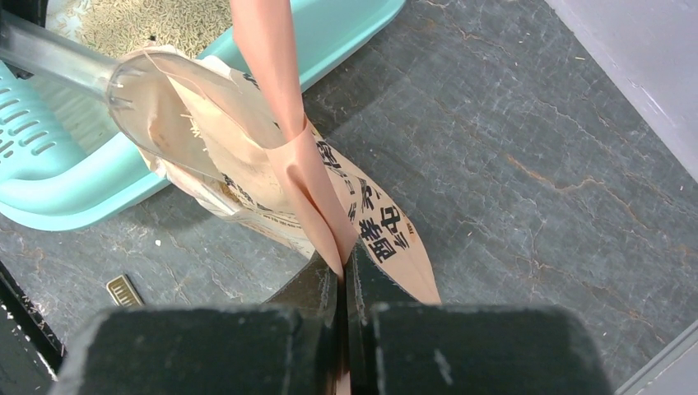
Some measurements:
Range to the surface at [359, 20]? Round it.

12 inches

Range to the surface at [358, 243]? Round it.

5 inches

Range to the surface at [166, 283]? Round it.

16 inches

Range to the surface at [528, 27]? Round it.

17 inches

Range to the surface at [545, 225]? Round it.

17 inches

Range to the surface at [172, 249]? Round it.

16 inches

